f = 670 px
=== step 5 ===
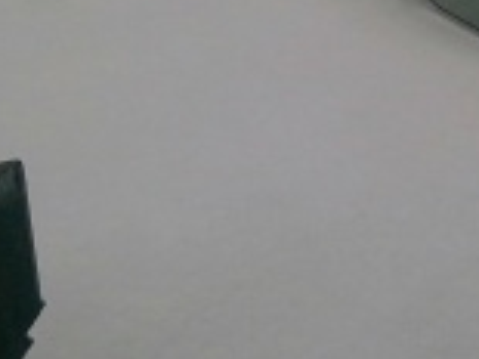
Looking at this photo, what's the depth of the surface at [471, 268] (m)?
0.165 metres.
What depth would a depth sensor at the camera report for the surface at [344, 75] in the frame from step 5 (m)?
0.233 metres.
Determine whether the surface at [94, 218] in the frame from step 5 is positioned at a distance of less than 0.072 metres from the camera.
No.
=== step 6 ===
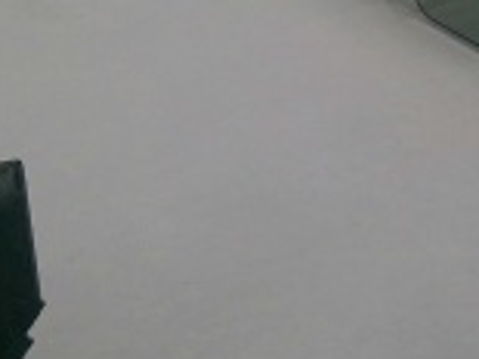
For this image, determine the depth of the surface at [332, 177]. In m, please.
0.195 metres.
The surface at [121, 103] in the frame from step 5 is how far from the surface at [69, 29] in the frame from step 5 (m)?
0.056 metres.
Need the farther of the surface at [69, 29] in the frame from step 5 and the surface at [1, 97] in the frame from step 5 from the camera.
The surface at [69, 29] in the frame from step 5.
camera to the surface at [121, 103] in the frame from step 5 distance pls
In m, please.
0.220 metres.
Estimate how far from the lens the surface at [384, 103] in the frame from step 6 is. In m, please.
0.225 metres.
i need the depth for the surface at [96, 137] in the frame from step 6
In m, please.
0.208 metres.
